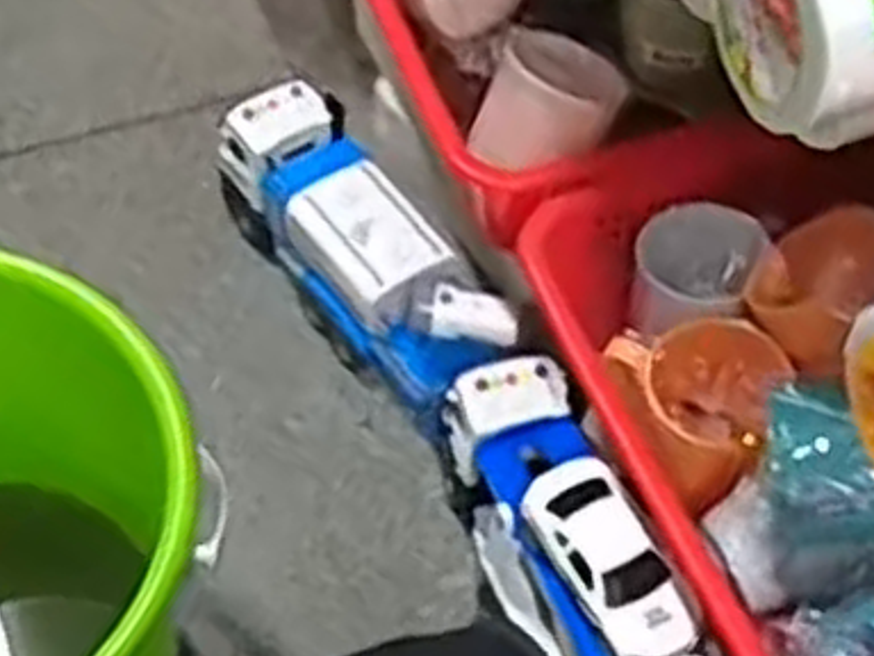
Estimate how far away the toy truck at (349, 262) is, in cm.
114.5
